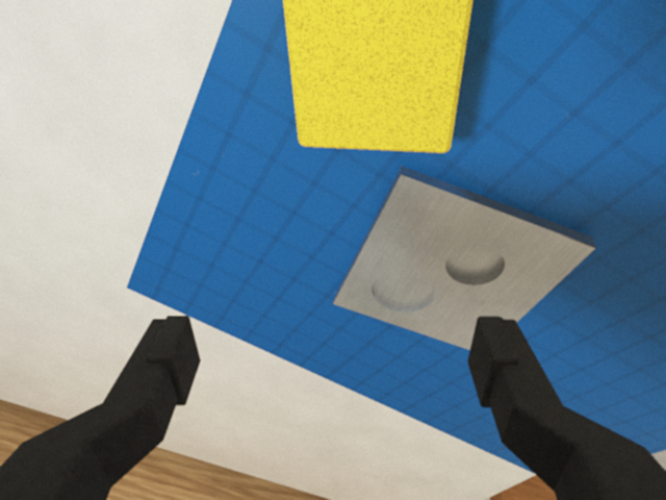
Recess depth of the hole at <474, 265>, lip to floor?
0.6 cm.

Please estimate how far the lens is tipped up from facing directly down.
44 deg.

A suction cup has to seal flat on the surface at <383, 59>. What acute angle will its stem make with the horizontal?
90 deg.

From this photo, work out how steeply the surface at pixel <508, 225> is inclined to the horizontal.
0 deg.

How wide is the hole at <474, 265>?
3.6 cm.

